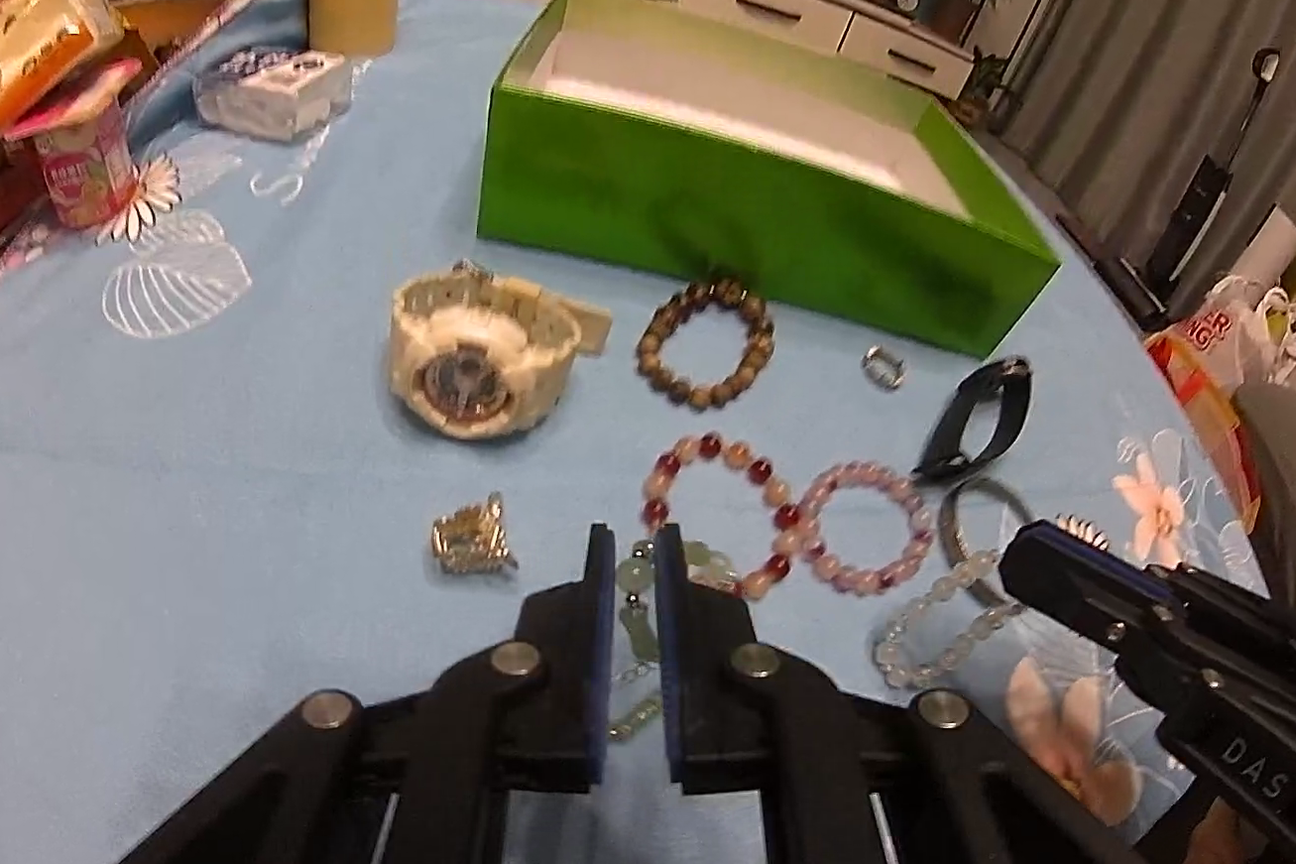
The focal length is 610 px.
The cream watch width?
=> 5.7 cm
